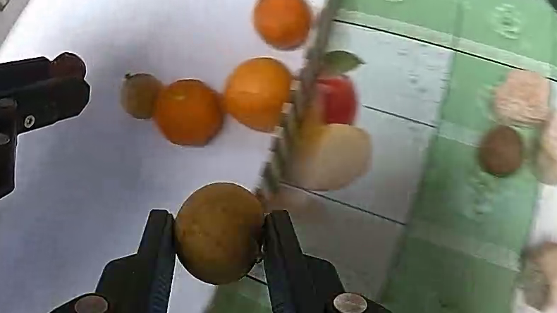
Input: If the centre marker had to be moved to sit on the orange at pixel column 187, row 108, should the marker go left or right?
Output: left
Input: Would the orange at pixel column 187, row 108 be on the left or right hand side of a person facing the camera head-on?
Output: right
